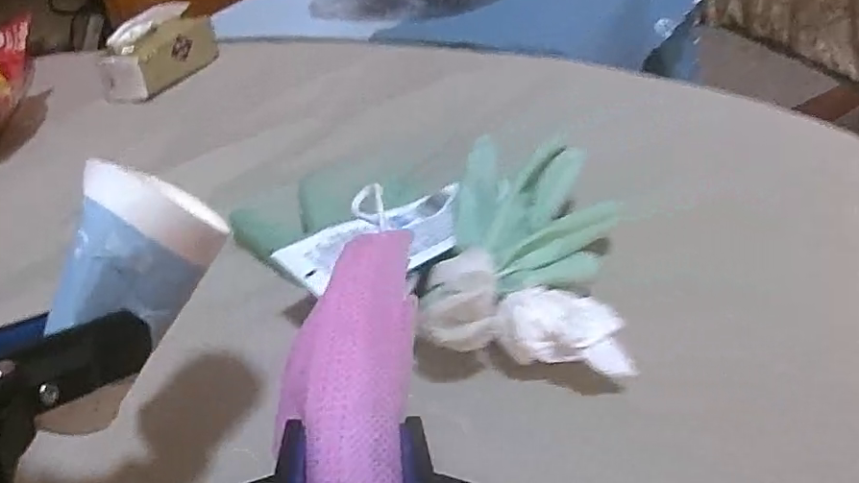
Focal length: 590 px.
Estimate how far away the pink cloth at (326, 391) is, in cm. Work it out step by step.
Actual size ≈ 2.8 cm
Endpoints: (281, 389), (407, 397)
Apparent size = √((407 − 281)² + (397 − 389)²) = 126 px
Distance = focal length × actual size / apparent size = 590 × 2.8 / 126 = 13.1 cm
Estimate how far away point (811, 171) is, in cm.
30.6
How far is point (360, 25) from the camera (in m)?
0.62
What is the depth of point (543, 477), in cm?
20.7
